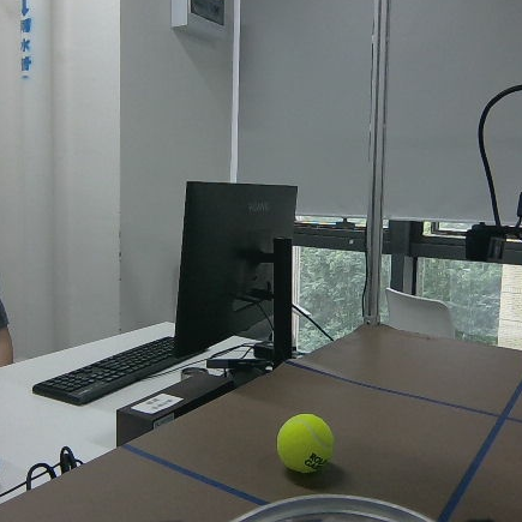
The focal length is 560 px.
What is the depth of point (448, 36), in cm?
239.7
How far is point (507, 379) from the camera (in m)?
1.02
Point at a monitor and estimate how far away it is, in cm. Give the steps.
Pixel: (238, 225)
Edges: (233, 334), (240, 184)
Apparent size = √((240 - 233)² + (334 - 184)²) = 150 px
Real size ≈ 31.4 cm
Distance = focal length × real size / apparent size = 560 × 31.4 / 150 = 117.2 cm
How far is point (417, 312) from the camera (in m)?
2.12
